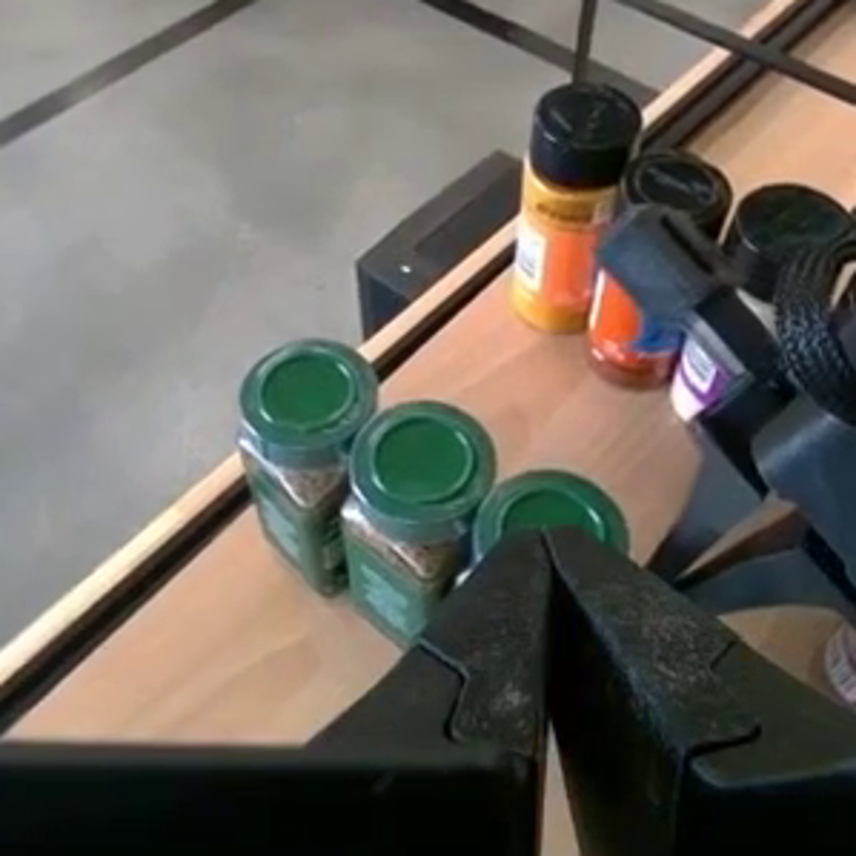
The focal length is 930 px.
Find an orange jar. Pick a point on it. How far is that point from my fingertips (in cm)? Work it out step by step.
Where the fingertips would meet: pixel (532, 567), depth: about 11.0 cm
Orange jar: pixel (591, 121), depth: about 37.3 cm
Forward = object depth - fingertip depth = 37.3 - 11.0 = 26.3 cm
Right of the fingertips: about 4.8 cm
Down from the fingertips: about -13.3 cm
Straight-line distance = sqrt(forward^2 + right^2 + down^2) = sqrt(26.3^2 + 4.8^2 + (-13.3)^2) = 29.9 cm
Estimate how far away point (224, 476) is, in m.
0.436
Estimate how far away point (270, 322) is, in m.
1.605
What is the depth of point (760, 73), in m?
0.643
